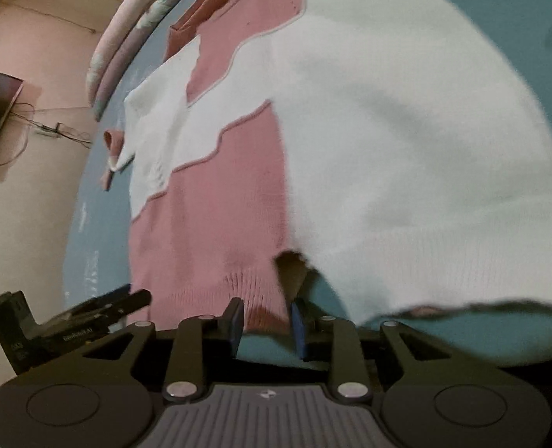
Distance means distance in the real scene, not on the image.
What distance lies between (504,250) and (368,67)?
0.395 feet

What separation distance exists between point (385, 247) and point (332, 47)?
0.14 meters

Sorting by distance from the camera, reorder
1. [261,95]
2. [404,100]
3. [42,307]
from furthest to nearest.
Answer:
1. [42,307]
2. [261,95]
3. [404,100]

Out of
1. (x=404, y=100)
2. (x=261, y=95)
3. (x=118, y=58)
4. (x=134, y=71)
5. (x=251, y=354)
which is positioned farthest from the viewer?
(x=118, y=58)

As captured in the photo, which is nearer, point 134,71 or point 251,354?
point 251,354

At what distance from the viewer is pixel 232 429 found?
0.144ft

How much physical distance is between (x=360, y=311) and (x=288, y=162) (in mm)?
96

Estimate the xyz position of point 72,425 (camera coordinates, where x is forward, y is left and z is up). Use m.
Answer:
(0.035, 0.039, -0.038)

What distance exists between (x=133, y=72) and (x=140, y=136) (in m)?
0.67

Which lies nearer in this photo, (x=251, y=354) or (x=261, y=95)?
(x=251, y=354)

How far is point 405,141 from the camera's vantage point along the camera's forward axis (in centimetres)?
12.4

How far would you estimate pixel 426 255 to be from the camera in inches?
4.39

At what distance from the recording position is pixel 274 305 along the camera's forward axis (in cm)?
14.5

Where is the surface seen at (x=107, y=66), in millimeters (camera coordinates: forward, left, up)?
(1041, 773, 747)

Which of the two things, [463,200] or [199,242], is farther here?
[199,242]

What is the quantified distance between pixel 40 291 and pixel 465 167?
192.1 centimetres

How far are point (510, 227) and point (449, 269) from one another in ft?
0.10

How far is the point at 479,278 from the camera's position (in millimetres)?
93

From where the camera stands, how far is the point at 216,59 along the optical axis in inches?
11.99

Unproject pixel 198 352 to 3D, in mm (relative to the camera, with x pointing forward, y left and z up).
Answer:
(72, 21, -35)

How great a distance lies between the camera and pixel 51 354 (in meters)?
0.20

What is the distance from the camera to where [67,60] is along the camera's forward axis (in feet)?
5.20

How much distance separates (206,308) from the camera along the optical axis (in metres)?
0.18
